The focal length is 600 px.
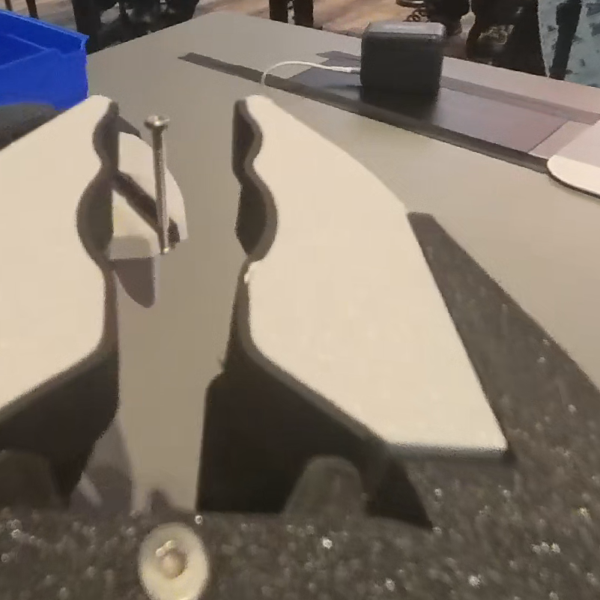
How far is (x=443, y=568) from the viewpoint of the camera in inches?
2.35

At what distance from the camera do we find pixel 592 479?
0.07 meters

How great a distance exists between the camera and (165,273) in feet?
1.31

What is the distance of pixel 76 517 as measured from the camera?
280 mm

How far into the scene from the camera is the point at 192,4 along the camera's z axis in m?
2.51

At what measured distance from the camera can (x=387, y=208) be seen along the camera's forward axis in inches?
3.89
